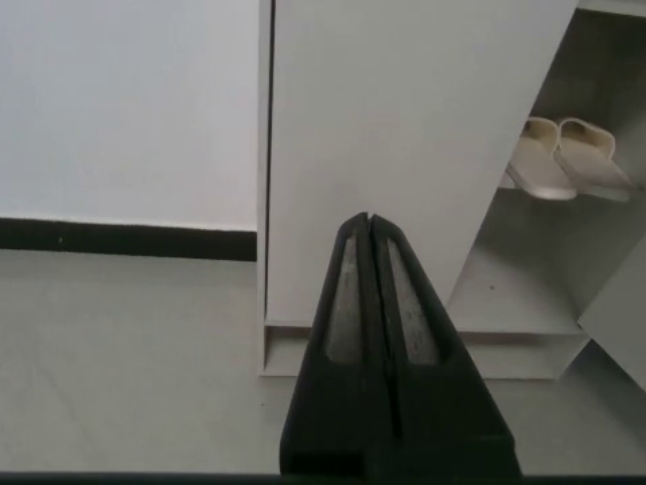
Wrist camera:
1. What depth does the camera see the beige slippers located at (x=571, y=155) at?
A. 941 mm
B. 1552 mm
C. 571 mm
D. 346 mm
C
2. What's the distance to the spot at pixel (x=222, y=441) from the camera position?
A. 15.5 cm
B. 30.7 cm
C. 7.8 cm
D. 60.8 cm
D
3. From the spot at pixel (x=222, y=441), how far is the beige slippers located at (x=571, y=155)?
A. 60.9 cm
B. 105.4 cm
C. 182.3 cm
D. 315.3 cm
A
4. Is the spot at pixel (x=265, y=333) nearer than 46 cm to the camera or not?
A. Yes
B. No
B
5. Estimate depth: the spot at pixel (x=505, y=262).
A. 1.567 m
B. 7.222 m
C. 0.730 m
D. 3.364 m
C
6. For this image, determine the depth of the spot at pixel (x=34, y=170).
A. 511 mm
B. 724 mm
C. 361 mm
B
